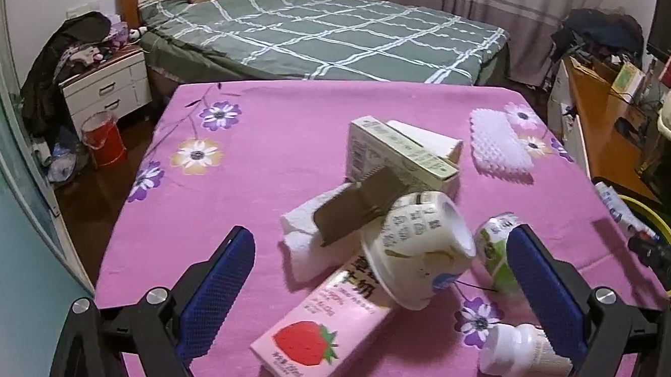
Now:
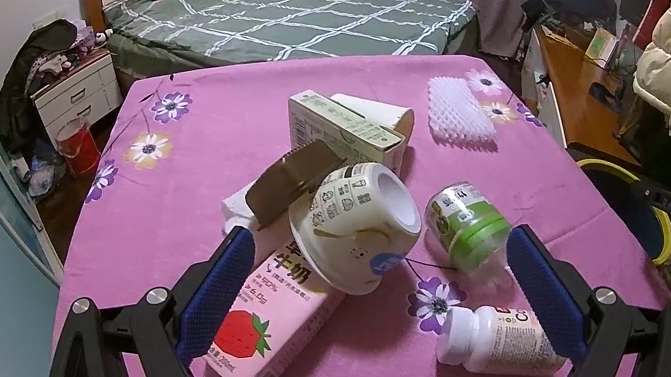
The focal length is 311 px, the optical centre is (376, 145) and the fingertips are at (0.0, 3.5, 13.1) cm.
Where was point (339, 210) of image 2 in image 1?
[410, 233]
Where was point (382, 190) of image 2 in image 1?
[447, 217]
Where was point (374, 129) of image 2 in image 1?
[433, 159]
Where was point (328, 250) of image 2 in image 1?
[395, 268]
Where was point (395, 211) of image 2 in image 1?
[458, 237]
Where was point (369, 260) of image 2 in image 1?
[432, 279]
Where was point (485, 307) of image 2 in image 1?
[526, 325]
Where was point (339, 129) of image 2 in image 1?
[401, 157]
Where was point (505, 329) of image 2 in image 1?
[543, 343]
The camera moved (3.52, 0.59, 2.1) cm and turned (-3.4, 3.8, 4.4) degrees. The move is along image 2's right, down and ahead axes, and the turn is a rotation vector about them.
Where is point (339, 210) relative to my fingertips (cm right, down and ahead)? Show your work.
In image 1: (410, 233)
Lens distortion: small
Corrected for the turn = (410, 233) rotated by (3.4, -3.8, -4.4) degrees = (395, 211)
Parallax in x = 395 - 339 = 56 px
Pixels from centre = 395 - 376 = 19 px
Depth = (focal length * move right - pixels from centre * move ahead) / parallax = (311 * 3.52 - 19 * 2.1) / 56 = (1094.72 - 39.9) / 56 = 1054.82 / 56 = 18.8 cm
Right of the camera = (x - centre x) * depth / focal length = (339 - 376) * 18.8 / 311 = -2.2 cm
Down from the camera = (y - centre y) * depth / focal length = (210 - 145) * 18.8 / 311 = 3.9 cm
From the fingertips = (right, down, depth) - fingertips = (-2.2, 3.9, 18.8) - (0.0, 3.5, 13.1) = (-2.2, 0.4, 5.7) cm
Would closing now pinch that exact spot? no
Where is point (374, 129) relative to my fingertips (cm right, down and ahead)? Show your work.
In image 1: (433, 159)
Lens distortion: small
Corrected for the turn = (433, 159) rotated by (3.4, -3.8, -4.4) degrees = (412, 137)
Parallax in x = 412 - 374 = 38 px
Pixels from centre = 412 - 376 = 36 px
Depth = (focal length * move right - pixels from centre * move ahead) / parallax = (311 * 3.52 - 36 * 2.1) / 38 = (1094.72 - 75.6) / 38 = 1019.12 / 38 = 26.8 cm
Right of the camera = (x - centre x) * depth / focal length = (374 - 376) * 26.8 / 311 = -0.2 cm
Down from the camera = (y - centre y) * depth / focal length = (129 - 145) * 26.8 / 311 = -1.4 cm
From the fingertips = (right, down, depth) - fingertips = (-0.2, -1.4, 26.8) - (0.0, 3.5, 13.1) = (-0.2, -4.9, 13.7) cm
Would closing now pinch that exact spot? no
